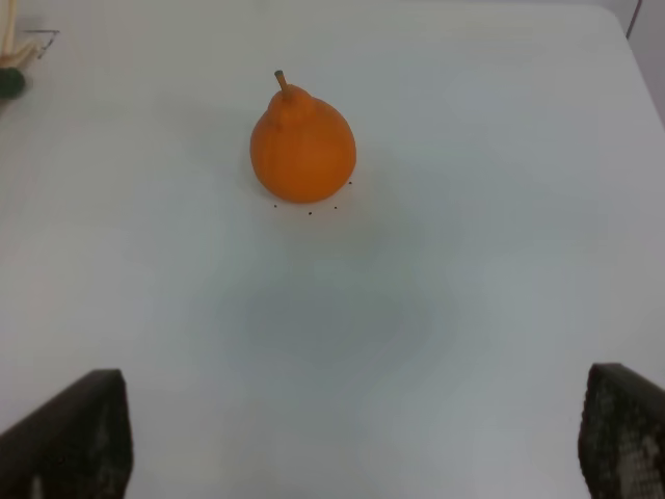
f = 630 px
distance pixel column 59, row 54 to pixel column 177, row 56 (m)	0.114
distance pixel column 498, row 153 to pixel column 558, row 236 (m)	0.099
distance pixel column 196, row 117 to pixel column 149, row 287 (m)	0.188
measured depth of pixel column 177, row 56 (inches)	24.7
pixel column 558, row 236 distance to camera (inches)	19.2
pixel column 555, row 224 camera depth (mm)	496
